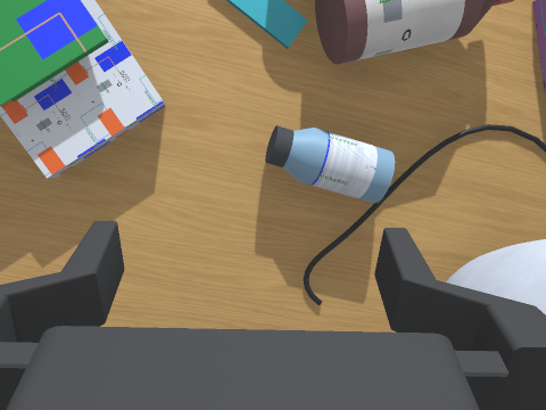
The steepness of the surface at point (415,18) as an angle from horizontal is 33 deg.
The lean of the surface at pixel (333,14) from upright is 0 deg.
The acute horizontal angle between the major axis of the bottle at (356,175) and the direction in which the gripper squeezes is 14 deg.
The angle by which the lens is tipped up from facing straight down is 12 deg.
